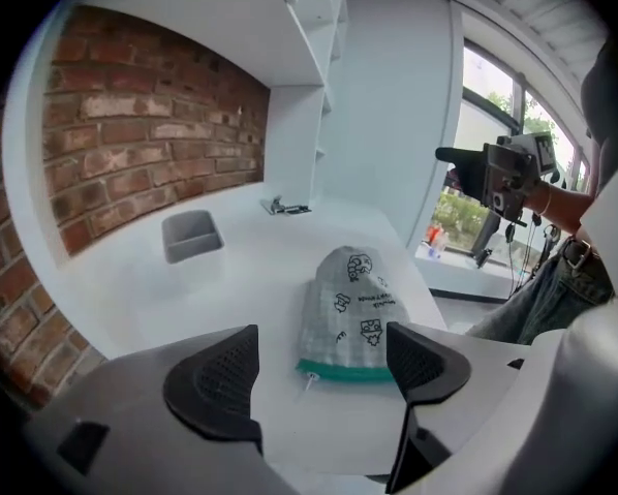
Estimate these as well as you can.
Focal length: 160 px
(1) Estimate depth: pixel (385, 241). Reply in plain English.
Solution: It's roughly 0.442 m from the lens.
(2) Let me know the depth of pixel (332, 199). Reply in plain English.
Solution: Roughly 0.885 m.
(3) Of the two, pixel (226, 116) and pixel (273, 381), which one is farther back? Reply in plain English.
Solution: Looks like pixel (226, 116).
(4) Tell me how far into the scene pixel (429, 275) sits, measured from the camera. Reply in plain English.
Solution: I'd say 1.210 m.
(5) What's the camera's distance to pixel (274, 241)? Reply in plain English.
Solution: It's about 0.379 m away.
